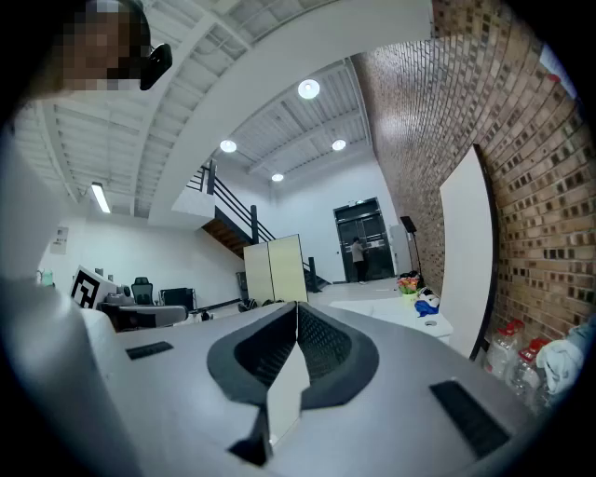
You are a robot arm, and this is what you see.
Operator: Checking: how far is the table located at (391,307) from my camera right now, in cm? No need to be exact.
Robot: 81
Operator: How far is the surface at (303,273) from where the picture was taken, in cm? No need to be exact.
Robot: 300
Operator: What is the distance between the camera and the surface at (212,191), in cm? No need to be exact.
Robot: 334
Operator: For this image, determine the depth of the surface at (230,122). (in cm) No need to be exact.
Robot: 106
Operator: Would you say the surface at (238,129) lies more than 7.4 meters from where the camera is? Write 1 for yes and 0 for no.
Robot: 0
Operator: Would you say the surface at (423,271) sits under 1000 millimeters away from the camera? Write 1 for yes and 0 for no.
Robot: 0
